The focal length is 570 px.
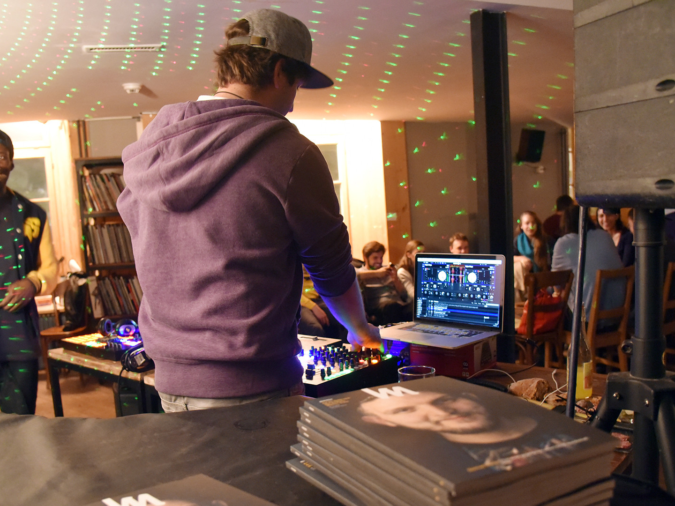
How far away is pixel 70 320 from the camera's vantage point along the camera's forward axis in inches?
179

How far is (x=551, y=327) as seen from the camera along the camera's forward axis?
12.8ft

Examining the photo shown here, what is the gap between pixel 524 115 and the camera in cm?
737

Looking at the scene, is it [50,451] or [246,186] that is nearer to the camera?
[50,451]

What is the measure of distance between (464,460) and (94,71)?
393cm

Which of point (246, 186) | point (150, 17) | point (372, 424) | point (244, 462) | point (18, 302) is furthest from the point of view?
point (150, 17)

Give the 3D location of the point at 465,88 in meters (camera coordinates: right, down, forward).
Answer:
(1.12, -1.45, 5.13)

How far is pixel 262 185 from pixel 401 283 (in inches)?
153

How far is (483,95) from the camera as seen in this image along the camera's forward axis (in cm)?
298

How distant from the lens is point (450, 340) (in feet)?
6.13

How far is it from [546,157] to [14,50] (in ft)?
24.2

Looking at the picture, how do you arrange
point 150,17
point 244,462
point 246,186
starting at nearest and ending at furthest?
1. point 244,462
2. point 246,186
3. point 150,17

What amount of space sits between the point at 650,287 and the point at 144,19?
2722mm

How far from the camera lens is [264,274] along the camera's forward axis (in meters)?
1.05

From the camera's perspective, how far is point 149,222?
1.08 m

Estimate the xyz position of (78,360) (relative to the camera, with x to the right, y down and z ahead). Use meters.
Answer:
(-1.05, 0.44, 2.25)

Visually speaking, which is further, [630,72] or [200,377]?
[200,377]

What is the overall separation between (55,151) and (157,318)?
5633mm

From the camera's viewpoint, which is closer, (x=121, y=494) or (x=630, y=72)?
(x=121, y=494)

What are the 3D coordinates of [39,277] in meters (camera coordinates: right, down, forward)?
(-1.14, 0.09, 2.11)

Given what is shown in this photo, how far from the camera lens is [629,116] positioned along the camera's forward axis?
815 millimetres

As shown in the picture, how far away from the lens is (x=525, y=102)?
20.4 feet

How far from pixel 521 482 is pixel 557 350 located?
12.3ft
